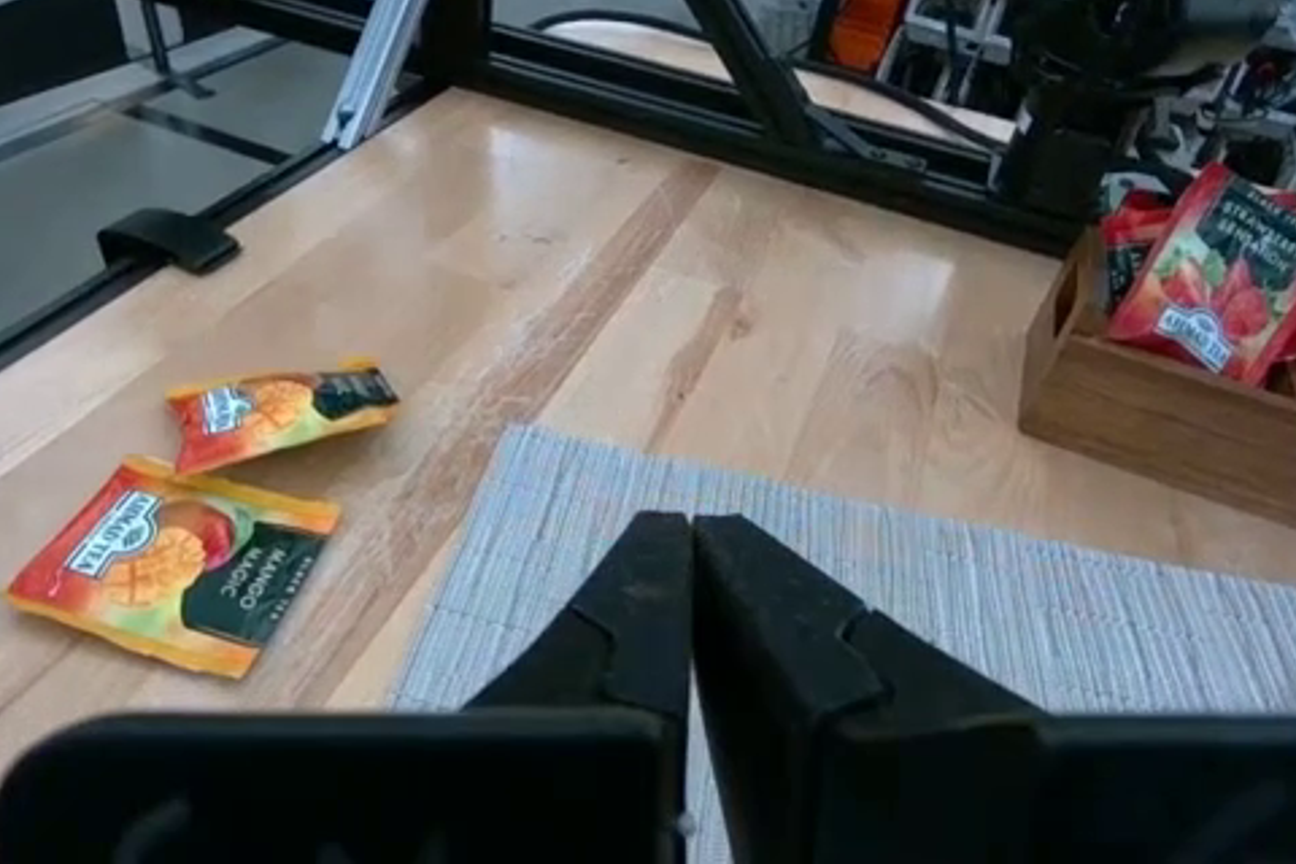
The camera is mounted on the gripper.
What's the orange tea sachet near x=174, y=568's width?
about 0.073 m
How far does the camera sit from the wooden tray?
about 0.322 m
